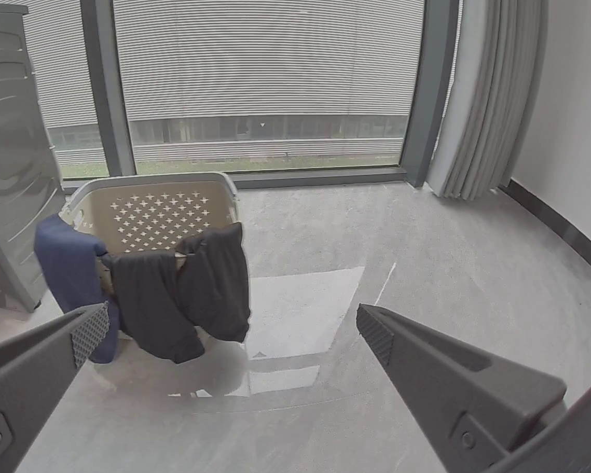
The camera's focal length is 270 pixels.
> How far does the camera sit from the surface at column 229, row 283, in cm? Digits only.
48.1
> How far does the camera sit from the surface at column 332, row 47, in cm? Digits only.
100.0
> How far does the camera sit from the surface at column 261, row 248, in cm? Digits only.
94.8
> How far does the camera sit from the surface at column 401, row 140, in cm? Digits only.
140.5
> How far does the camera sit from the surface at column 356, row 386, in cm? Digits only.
62.6
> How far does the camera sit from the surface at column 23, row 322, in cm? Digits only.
52.4
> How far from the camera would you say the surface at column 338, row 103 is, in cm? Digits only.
117.9
